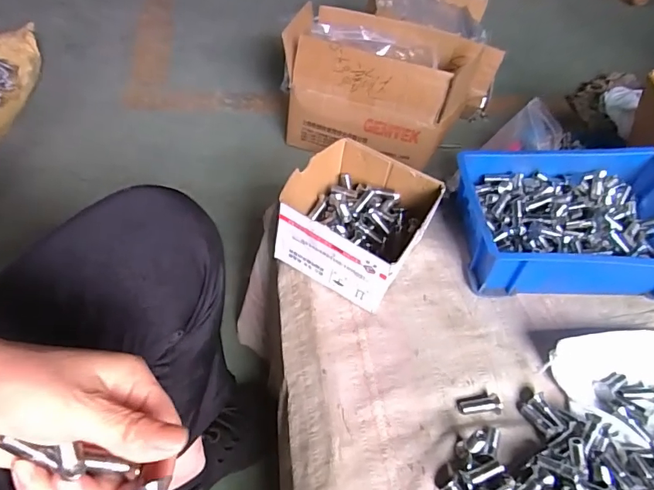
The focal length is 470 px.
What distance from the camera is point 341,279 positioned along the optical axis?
47.4 cm

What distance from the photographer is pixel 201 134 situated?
1219 mm

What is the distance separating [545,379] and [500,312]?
82 millimetres

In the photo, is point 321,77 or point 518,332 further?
point 321,77

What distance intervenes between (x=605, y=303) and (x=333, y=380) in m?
0.34

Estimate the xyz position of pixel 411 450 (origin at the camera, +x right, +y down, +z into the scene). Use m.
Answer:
(0.072, 0.176, 0.400)

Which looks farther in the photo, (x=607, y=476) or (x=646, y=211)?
(x=646, y=211)

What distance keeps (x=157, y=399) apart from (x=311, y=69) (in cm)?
92.2

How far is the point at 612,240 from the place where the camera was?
539mm

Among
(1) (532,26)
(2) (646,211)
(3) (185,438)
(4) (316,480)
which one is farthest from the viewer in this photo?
(1) (532,26)

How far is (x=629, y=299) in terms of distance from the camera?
1.782 feet

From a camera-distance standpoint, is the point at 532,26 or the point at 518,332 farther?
the point at 532,26

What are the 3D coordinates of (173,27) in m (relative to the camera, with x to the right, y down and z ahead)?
(-0.527, -0.748, 1.601)

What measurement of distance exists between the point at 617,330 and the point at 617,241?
0.367 ft

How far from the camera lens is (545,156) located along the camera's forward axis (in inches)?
22.54

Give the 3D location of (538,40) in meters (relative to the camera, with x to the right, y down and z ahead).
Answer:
(0.813, -0.786, 1.792)

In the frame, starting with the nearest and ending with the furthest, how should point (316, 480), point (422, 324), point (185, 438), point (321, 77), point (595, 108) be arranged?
point (185, 438)
point (316, 480)
point (422, 324)
point (321, 77)
point (595, 108)

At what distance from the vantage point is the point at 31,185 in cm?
96.2

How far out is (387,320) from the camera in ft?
1.59

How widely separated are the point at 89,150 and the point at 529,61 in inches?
60.02

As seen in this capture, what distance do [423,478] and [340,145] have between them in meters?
0.36

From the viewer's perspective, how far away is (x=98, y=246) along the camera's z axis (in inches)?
14.14

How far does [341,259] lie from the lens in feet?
1.50
